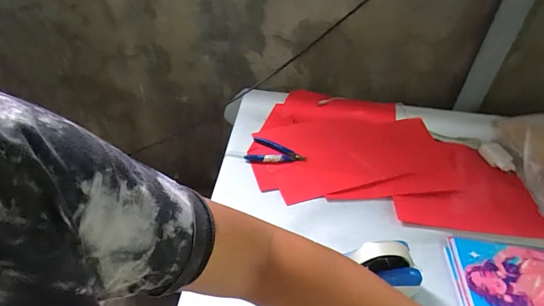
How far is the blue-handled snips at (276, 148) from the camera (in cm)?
73.1
